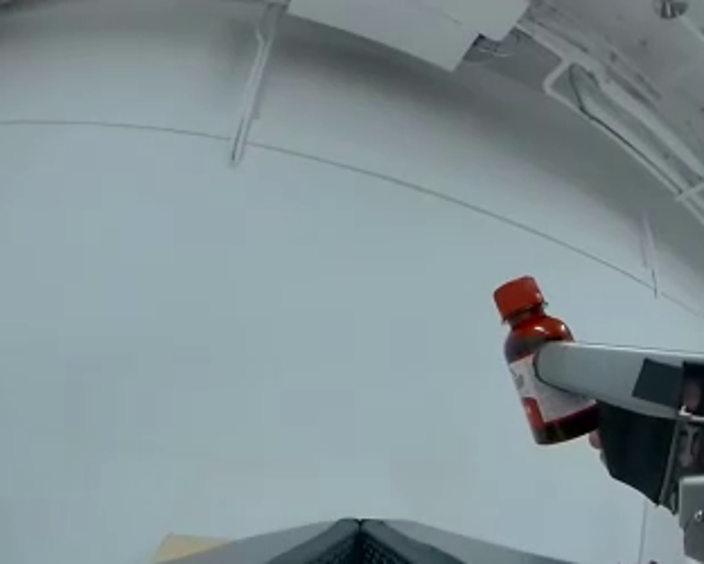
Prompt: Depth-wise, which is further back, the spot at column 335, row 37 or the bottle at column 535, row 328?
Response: the spot at column 335, row 37

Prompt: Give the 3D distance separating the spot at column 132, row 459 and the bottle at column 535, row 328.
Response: approximately 42.8 inches

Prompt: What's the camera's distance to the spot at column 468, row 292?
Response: approximately 53.6 inches

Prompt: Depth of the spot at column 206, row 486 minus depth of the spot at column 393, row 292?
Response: approximately -16.6 inches

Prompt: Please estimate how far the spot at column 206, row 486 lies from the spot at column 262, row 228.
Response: approximately 34.1 inches

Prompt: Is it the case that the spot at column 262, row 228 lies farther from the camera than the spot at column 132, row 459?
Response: yes

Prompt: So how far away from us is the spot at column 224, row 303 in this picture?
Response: approximately 41.7 inches

